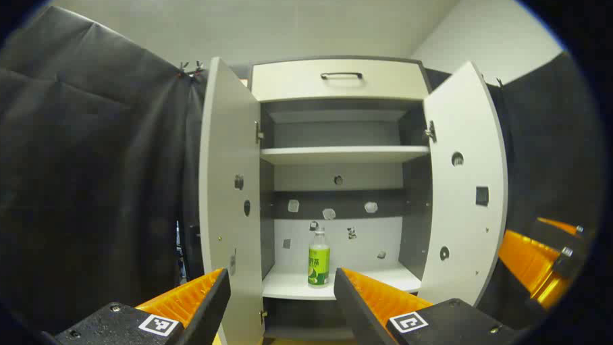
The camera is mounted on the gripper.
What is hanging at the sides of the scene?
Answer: Black sheeting
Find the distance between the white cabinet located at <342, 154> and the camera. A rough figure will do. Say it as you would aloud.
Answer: Fifty-nine centimetres
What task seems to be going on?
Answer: The gripper seems to be putting a bottle in a cabinet or taking it out.
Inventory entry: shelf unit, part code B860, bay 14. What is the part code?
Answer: The part code is B860.
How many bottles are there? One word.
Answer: One
